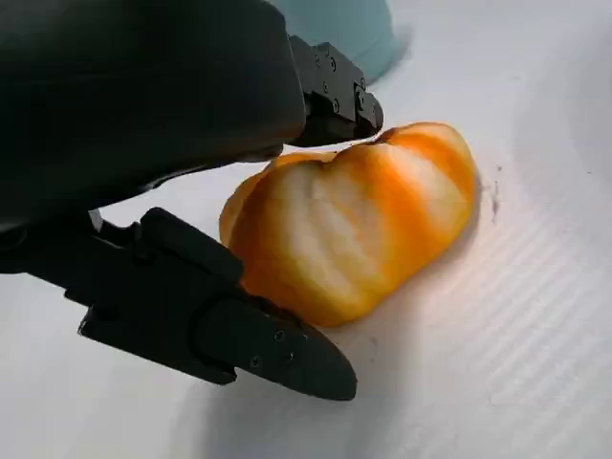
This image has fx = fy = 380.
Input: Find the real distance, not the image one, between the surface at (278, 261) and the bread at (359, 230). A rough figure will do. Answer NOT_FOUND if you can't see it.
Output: The distance from the surface at (278, 261) to the bread at (359, 230) is 3 centimetres.
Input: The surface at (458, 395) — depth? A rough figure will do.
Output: The surface at (458, 395) lies at roughly 10 centimetres from the camera.
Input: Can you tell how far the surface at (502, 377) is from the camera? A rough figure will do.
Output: The surface at (502, 377) appears at a camera distance of 10 centimetres.
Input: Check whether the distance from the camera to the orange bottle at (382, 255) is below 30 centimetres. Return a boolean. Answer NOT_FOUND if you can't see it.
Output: NOT_FOUND
